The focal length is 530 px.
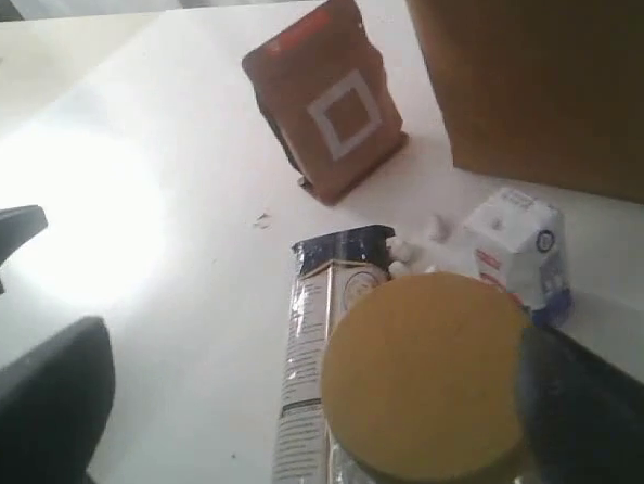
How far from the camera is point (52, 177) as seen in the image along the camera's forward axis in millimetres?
856

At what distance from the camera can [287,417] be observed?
0.39 meters

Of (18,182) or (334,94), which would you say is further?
(18,182)

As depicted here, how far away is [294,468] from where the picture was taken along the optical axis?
36.0 centimetres

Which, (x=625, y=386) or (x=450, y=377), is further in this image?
(x=450, y=377)

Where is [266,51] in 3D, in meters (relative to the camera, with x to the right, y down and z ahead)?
(-0.048, -0.164, 0.454)

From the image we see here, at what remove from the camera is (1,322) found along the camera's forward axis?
0.64 meters

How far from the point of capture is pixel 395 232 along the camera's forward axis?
1.603 feet

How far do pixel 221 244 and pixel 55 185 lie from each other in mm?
407

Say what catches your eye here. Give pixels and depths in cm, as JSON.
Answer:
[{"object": "tan-lidded jar", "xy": [424, 383], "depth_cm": 21.5}]

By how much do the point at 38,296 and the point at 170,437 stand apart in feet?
1.03

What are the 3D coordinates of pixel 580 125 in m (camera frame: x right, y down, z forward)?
(0.185, -0.083, 0.384)

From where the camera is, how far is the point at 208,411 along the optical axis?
1.457ft

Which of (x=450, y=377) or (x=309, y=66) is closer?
(x=450, y=377)

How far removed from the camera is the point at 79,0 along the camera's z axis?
177.1 cm

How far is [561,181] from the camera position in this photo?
451 millimetres

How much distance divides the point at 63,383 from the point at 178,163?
67.2cm

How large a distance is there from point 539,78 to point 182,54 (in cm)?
80.4
